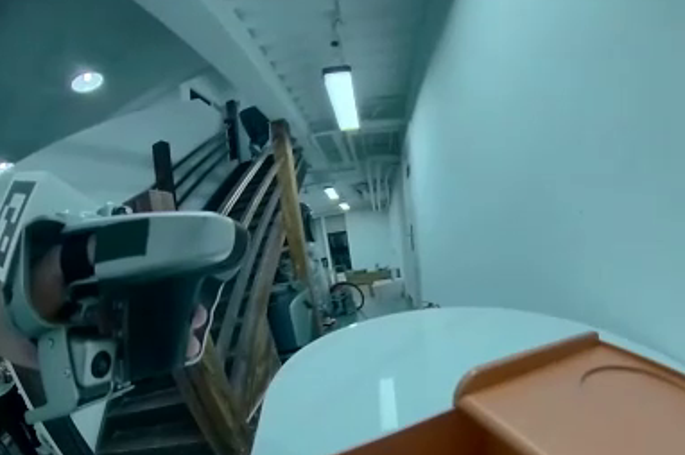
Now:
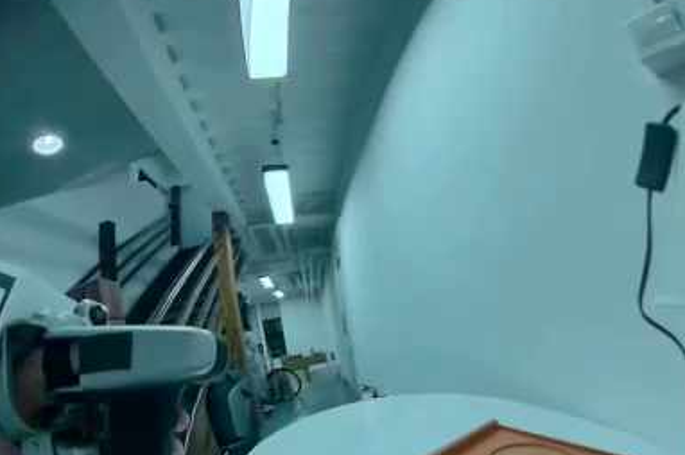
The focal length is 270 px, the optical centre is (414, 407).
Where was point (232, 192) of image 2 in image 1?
[291, 99]
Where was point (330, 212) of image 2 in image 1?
[400, 116]
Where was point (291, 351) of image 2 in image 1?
[356, 266]
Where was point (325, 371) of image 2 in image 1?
[389, 287]
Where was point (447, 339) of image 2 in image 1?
[526, 253]
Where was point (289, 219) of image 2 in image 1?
[354, 124]
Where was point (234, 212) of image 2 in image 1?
[294, 120]
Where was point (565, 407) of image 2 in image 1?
[660, 347]
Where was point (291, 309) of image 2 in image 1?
[357, 221]
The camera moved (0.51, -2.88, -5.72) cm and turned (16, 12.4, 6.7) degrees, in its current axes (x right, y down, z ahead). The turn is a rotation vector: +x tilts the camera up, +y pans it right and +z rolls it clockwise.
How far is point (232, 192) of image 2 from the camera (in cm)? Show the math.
Match in image 1: (291, 99)
Lens distortion: too large to triangulate
Estimated depth ≈ 202.3 cm
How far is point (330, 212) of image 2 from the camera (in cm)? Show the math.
Match in image 1: (400, 116)
Lens distortion: too large to triangulate
Estimated depth ≈ 287.2 cm
